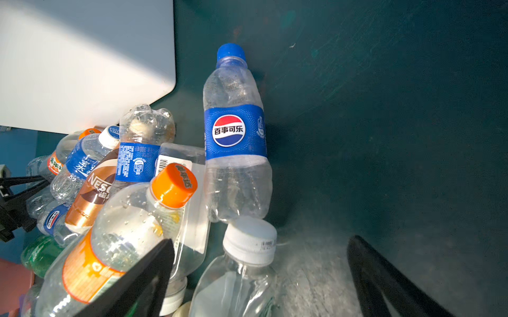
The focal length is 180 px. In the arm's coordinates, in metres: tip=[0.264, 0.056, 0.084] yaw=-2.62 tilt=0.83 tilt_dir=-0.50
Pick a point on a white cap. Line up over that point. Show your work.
White cap: pixel (251, 234)
Where the gripper would land: (295, 224)
Gap right in the image ≈ -0.016 m
Gap up in the image ≈ 0.000 m
Image right, in the arm's axes = (cos(yaw), sin(yaw)) = (cos(-2.62), sin(-2.62)) = (-0.867, -0.498)
Image up, in the arm's axes = (-sin(yaw), cos(yaw)) = (0.498, -0.867)
Move = gap right × image right + gap up × image up = -0.016 × (-0.867, -0.498) + 0.000 × (0.498, -0.867) = (0.014, 0.008) m
Target = tip + move = (0.264, 0.056) + (0.014, 0.008) = (0.278, 0.064) m
Length of the move = √(0.014² + 0.008²) = 0.016 m
Lined up before the move (within 0.02 m)? 0.016 < 0.02, so yes
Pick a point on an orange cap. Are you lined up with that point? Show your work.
Orange cap: pixel (173, 185)
Where the gripper would land: (295, 224)
Gap right in the image ≈ -0.065 m
Gap up in the image ≈ 0.032 m
Image right, in the arm's axes = (cos(yaw), sin(yaw)) = (cos(-2.62), sin(-2.62)) = (-0.867, -0.498)
Image up, in the arm's axes = (-sin(yaw), cos(yaw)) = (0.498, -0.867)
Move = gap right × image right + gap up × image up = -0.065 × (-0.867, -0.498) + 0.032 × (0.498, -0.867) = (0.072, 0.005) m
Target = tip + move = (0.264, 0.056) + (0.072, 0.005) = (0.336, 0.061) m
Length of the move = √(0.072² + 0.005²) = 0.072 m
Lined up (within 0.02 m)? 0.072 ≥ 0.02, so no
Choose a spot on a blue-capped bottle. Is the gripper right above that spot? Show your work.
Blue-capped bottle: pixel (239, 168)
Where the gripper would land: (295, 224)
Gap right in the image ≈ -0.026 m
Gap up in the image ≈ 0.044 m
Image right, in the arm's axes = (cos(yaw), sin(yaw)) = (cos(-2.62), sin(-2.62)) = (-0.867, -0.498)
Image up, in the arm's axes = (-sin(yaw), cos(yaw)) = (0.498, -0.867)
Move = gap right × image right + gap up × image up = -0.026 × (-0.867, -0.498) + 0.044 × (0.498, -0.867) = (0.044, -0.025) m
Target = tip + move = (0.264, 0.056) + (0.044, -0.025) = (0.308, 0.031) m
Length of the move = √(0.044² + (-0.025)²) = 0.051 m
Lined up (within 0.02 m)? 0.051 ≥ 0.02, so no
